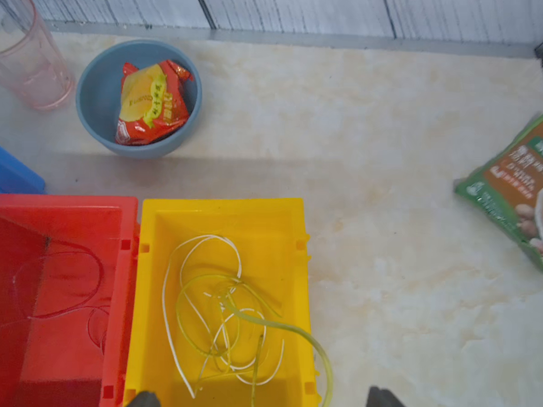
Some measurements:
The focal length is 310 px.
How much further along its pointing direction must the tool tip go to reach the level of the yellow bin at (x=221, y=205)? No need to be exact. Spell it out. Fourteen centimetres.
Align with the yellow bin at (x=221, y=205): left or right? Left.
